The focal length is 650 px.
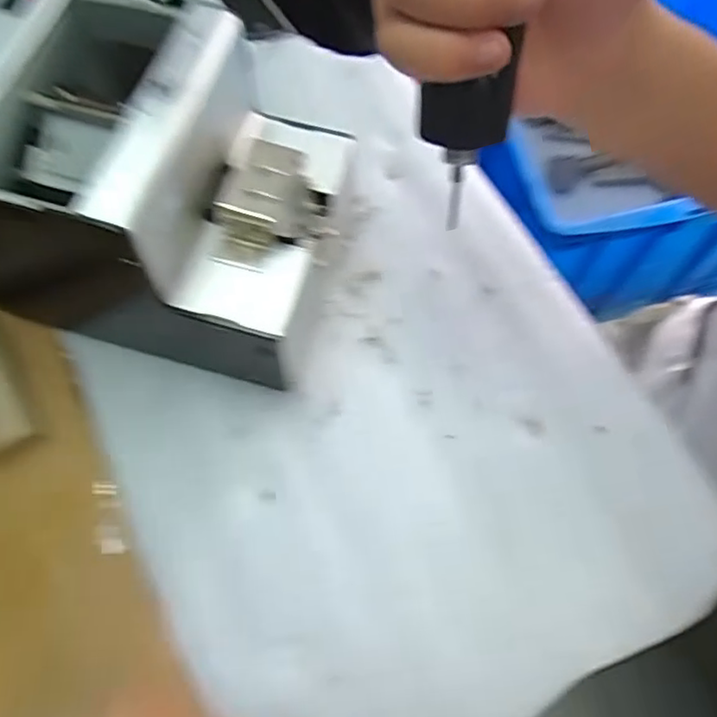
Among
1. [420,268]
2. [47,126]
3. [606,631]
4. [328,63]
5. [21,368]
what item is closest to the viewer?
[47,126]

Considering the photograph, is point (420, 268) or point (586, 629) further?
point (420, 268)

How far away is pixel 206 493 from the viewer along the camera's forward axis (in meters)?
0.337

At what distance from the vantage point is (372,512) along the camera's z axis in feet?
1.113

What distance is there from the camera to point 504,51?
0.200 m

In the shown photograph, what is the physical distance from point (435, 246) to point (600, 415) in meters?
0.138

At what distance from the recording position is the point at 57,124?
28.7 centimetres

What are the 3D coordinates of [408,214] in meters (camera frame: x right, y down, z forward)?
(0.032, -0.093, 0.415)

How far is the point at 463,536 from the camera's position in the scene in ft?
1.096

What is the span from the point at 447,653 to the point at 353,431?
0.379ft

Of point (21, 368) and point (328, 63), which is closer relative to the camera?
point (21, 368)

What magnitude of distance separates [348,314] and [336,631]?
16.8 cm

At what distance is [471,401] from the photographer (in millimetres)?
364

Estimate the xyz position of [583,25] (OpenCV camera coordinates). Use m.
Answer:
(0.073, -0.108, 0.208)

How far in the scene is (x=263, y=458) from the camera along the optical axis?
346 millimetres

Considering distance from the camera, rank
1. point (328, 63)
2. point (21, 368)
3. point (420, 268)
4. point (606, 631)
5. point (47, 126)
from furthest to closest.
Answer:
1. point (328, 63)
2. point (420, 268)
3. point (21, 368)
4. point (606, 631)
5. point (47, 126)

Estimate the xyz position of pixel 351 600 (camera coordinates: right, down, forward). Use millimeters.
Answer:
(-4, 117, 323)

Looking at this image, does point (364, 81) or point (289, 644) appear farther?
point (364, 81)

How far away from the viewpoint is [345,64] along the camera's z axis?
45.2 centimetres

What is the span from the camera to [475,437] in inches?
14.00

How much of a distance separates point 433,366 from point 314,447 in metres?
0.081

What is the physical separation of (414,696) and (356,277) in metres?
0.222
